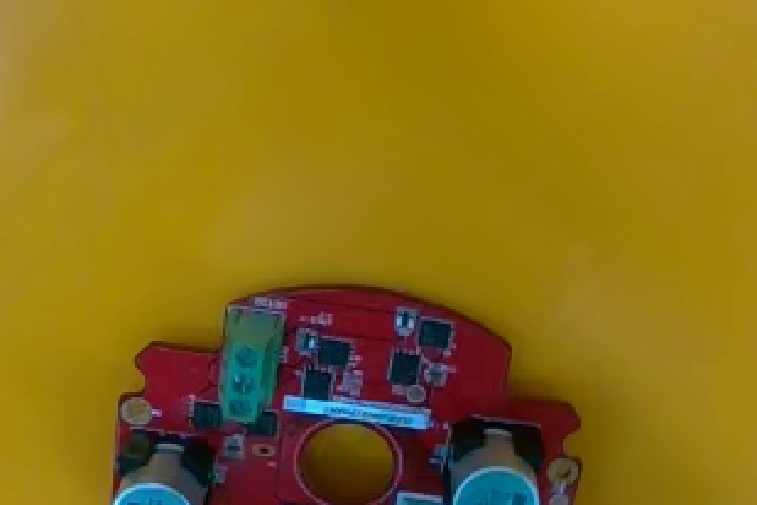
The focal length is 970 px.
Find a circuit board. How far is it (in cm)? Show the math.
Position in the image: (226, 471)
Endpoints: (116, 465), (571, 500)
Apparent size = √((571 − 116)² + (500 − 465)²) = 456 px
Physical size ≈ 8.8 cm
Depth = focal length × physical size ÷ apparent size = 970 × 8.8 ÷ 456 = 18.7 cm
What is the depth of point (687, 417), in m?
0.189
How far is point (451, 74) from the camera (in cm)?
15.9
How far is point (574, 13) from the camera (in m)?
0.153
